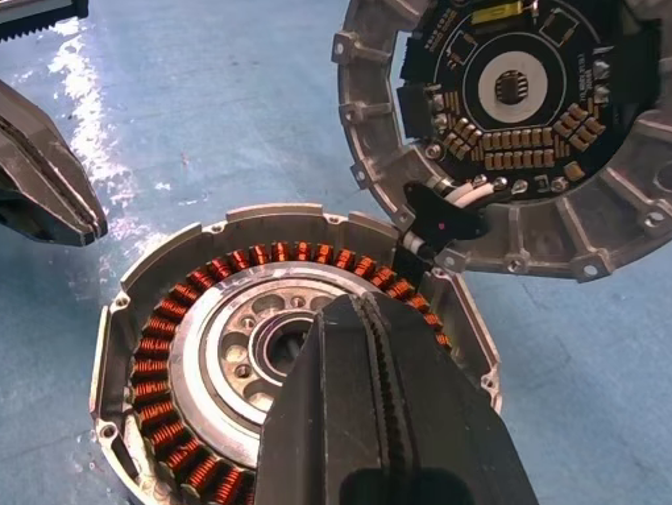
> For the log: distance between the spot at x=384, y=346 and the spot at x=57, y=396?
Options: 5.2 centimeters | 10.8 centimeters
10.8 centimeters
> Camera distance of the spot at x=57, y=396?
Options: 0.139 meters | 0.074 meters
0.139 meters
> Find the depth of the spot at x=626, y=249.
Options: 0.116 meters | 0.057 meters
0.116 meters
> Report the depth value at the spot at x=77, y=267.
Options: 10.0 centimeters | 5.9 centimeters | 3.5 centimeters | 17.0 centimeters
17.0 centimeters
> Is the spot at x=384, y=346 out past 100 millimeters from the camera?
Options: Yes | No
No
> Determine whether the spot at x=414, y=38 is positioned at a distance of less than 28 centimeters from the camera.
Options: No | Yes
Yes
